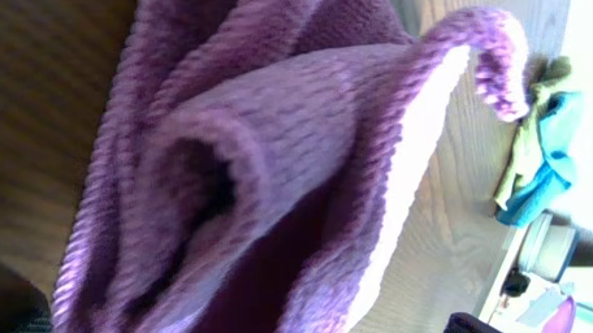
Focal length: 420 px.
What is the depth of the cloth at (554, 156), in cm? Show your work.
Actual span ≈ 18.2 cm
Opposite edges: (522, 227), (582, 97)
Apparent span = √((582 - 522)² + (227 - 97)²) = 143 px
Depth = focal length × actual span / apparent span = 420 × 18.2 / 143 = 53.5 cm
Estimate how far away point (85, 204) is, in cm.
9.2
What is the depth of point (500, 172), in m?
0.529
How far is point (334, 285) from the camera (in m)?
0.086
